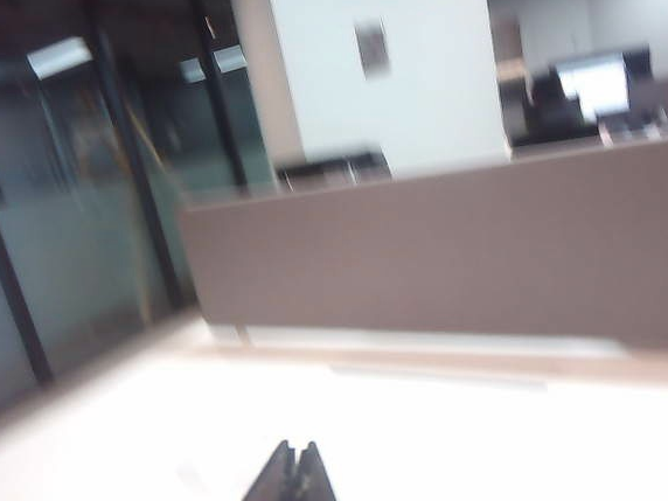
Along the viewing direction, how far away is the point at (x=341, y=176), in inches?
55.5 in

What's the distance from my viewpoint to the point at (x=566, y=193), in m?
0.785 m

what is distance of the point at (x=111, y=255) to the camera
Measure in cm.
351.2 cm

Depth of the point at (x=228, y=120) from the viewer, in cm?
418.3 cm

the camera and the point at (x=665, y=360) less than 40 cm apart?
nope

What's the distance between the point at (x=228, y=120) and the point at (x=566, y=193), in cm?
371.1 cm

